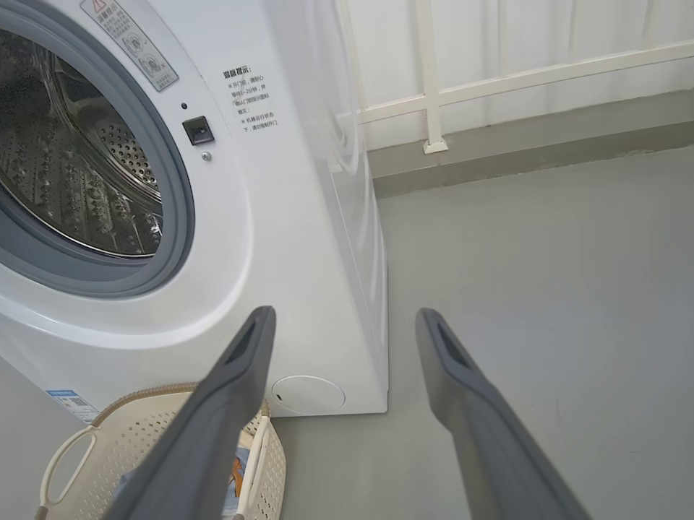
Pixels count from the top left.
The white railing located at (428, 80) to the spot at (32, 279), how far in inches? Answer in JSON. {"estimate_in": 38.6}
How far is the spot at (169, 394) to the spot at (119, 257) in inches? Answer in JSON. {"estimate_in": 8.0}
Is the white railing located at (428, 80) less than 90 inches away from where the picture was taken? Answer in JSON. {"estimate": true}
whats closer to the camera the spot at (448, 71) or the spot at (32, 279)
Answer in JSON. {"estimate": "spot at (32, 279)"}
Please report the distance between the lens and the spot at (119, 257). Use inches. Answer in JSON. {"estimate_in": 18.5}
how far away is the spot at (233, 317) from the camera in this shot
Use inches. Answer in JSON. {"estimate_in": 15.8}
When you look at this photo, can you tell me which of the two, the spot at (169, 394) or the spot at (400, 358), is positioned farther away from the camera that took it? Answer in JSON. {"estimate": "spot at (400, 358)"}
Estimate the camera's range to the spot at (6, 479). Use inches. Answer in JSON. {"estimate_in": 22.8}
